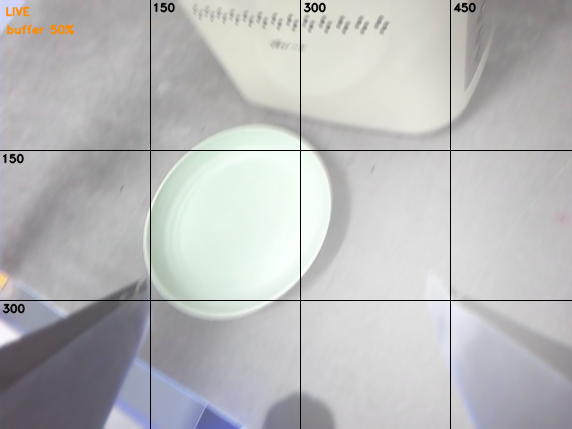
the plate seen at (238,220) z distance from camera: 0.411 m
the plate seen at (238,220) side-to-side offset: 0.055 m to the left
